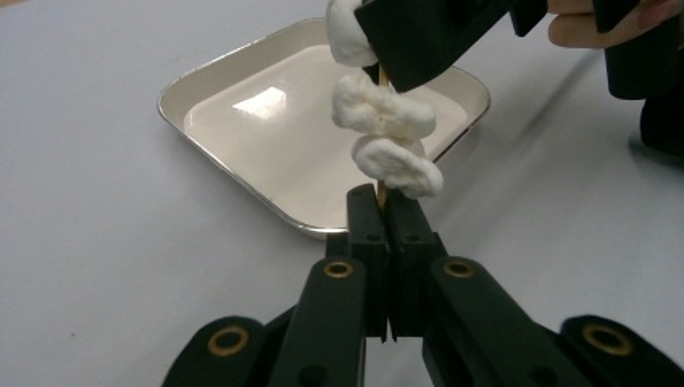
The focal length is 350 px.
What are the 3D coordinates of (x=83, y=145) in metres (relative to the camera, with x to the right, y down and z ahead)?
(-0.146, -0.027, 0.195)

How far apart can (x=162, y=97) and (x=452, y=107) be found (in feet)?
0.56

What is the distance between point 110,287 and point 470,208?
0.16 meters

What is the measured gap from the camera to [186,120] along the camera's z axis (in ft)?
0.68

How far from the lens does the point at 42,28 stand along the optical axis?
0.910 ft

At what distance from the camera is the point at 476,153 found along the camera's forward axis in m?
0.20

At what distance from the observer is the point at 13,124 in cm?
20.5

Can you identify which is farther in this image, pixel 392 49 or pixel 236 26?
pixel 236 26

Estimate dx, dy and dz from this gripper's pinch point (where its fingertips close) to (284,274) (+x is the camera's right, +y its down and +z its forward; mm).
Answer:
(-34, 27, 34)

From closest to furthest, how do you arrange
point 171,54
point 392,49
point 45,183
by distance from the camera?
point 392,49, point 45,183, point 171,54

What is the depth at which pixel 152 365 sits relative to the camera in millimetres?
125

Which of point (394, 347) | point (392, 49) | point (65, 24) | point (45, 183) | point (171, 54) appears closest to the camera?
point (392, 49)

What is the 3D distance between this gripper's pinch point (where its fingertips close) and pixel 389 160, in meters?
0.03

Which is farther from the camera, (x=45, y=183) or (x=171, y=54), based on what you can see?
(x=171, y=54)

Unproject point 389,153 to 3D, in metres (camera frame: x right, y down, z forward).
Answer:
(0.011, -0.010, 0.084)

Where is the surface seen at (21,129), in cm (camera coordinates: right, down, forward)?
(-18.6, -3.7, 20.2)

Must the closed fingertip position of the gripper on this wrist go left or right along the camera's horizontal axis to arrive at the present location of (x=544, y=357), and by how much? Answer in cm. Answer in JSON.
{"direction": "right", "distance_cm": 1.8}

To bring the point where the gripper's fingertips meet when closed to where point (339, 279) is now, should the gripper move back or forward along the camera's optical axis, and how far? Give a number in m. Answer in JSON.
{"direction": "back", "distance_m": 0.046}

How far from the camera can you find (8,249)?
0.15 metres

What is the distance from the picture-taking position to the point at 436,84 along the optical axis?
0.749ft

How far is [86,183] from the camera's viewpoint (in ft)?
0.58

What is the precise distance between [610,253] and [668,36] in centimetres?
9.4

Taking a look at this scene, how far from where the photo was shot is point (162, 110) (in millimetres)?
187

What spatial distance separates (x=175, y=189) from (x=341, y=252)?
0.13 metres

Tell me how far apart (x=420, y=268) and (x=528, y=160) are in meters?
0.15

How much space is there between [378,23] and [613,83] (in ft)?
0.50

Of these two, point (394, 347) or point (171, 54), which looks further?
point (171, 54)
